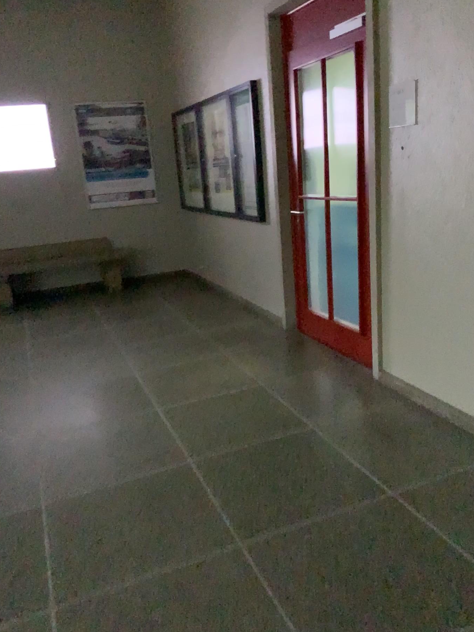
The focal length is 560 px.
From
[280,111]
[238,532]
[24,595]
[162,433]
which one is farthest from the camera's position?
[280,111]

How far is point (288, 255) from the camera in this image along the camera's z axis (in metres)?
4.42

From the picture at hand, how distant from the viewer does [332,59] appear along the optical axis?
3.45 m

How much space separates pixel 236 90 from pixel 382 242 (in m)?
2.30

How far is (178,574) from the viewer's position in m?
1.99

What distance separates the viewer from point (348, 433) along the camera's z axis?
287 centimetres

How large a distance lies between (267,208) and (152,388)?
1.88m

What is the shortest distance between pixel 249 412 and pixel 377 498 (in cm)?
106

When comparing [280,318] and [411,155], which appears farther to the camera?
[280,318]

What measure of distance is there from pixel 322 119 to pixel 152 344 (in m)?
2.18

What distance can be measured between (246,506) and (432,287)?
1466mm

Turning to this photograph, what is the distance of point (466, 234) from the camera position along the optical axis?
2.58 metres

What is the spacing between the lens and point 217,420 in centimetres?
315

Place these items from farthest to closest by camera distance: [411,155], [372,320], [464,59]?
[372,320], [411,155], [464,59]

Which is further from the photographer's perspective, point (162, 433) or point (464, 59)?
point (162, 433)

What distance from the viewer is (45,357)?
14.6 ft

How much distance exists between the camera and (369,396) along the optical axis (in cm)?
325

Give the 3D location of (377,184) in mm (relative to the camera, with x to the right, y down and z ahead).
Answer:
(801, -748, 3155)

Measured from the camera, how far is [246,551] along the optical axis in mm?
2078

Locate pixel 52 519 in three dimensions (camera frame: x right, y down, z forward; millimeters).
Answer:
(-779, 863, 2369)

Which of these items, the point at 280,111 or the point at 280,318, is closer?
the point at 280,111

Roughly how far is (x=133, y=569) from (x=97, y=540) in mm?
248

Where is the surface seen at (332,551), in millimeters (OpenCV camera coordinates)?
(350, 857, 2035)
